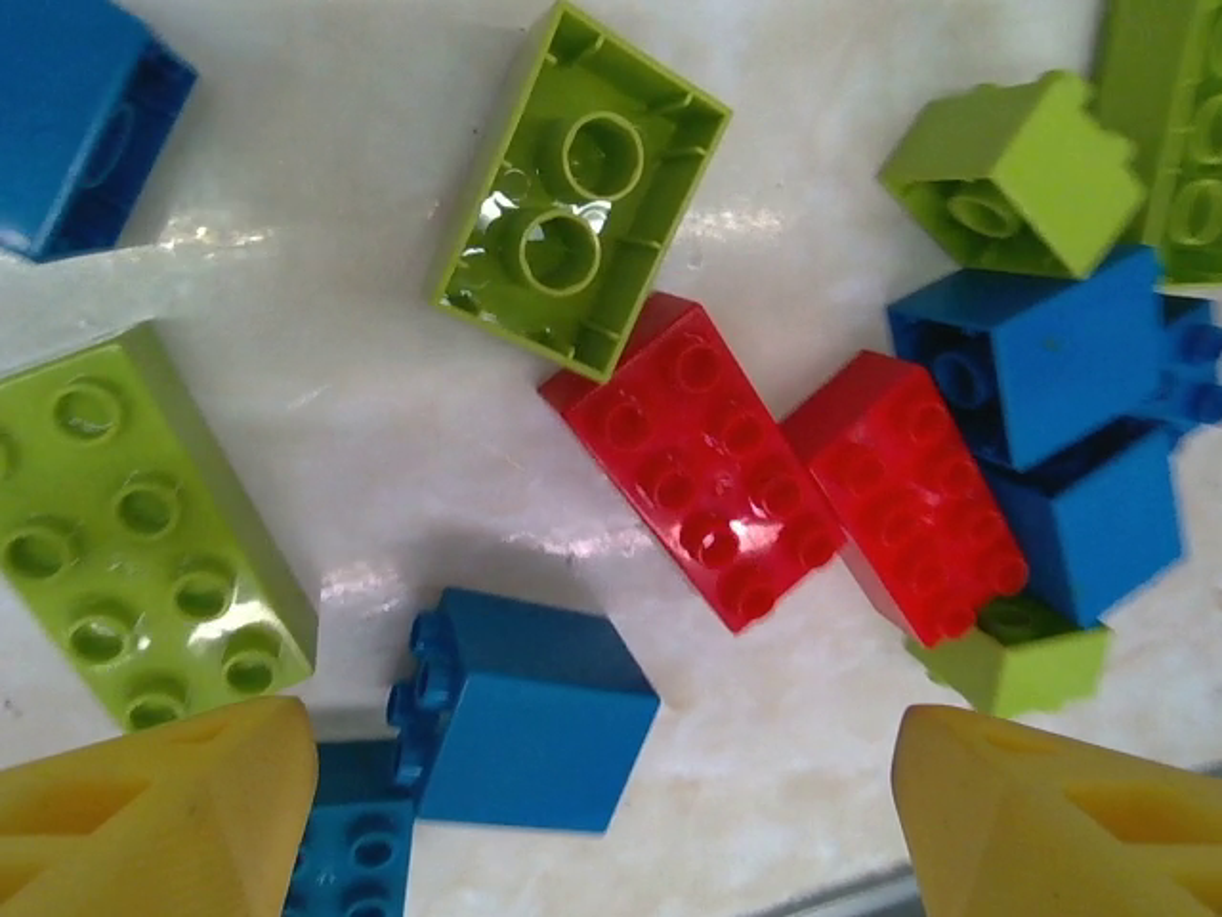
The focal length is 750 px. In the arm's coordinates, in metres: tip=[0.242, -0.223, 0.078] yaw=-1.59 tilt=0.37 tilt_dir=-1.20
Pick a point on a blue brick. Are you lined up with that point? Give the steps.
Blue brick: at (524, 715)
Where the gripper would land: (494, 536)
Error right in the picture ≈ -0.003 m
Error up in the picture ≈ -0.021 m
Picture right, in the arm's axes = (cos(yaw), sin(yaw)) = (cos(-1.59), sin(-1.59)) = (-0.019, -1.000)
Picture up, in the arm's axes = (-sin(yaw), cos(yaw)) = (1.000, -0.019)
Move = error right × picture right + error up × picture up = -0.003 × (-0.019, -1.000) + (-0.021) × (1.000, -0.019) = (-0.021, 0.003) m
Target = tip + move = (0.242, -0.223) + (-0.021, 0.003) = (0.221, -0.220) m
Distance to move = √((-0.021)² + 0.003²) = 0.021 m
Lined up (within 0.02 m)? 0.021 ≥ 0.02, so no
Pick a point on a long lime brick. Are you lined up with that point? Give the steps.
Long lime brick: at (1024, 660)
Where the gripper would land: (494, 536)
Error right in the picture ≈ 0.113 m
Error up in the picture ≈ -0.033 m
Picture right, in the arm's axes = (cos(yaw), sin(yaw)) = (cos(-1.59), sin(-1.59)) = (-0.019, -1.000)
Picture up, in the arm's axes = (-sin(yaw), cos(yaw)) = (1.000, -0.019)
Move = error right × picture right + error up × picture up = 0.113 × (-0.019, -1.000) + (-0.033) × (1.000, -0.019) = (-0.035, -0.112) m
Target = tip + move = (0.242, -0.223) + (-0.035, -0.112) = (0.207, -0.335) m
Distance to move = √((-0.035)² + (-0.112)²) = 0.117 m
Lined up (within 0.02 m)? 0.117 ≥ 0.02, so no
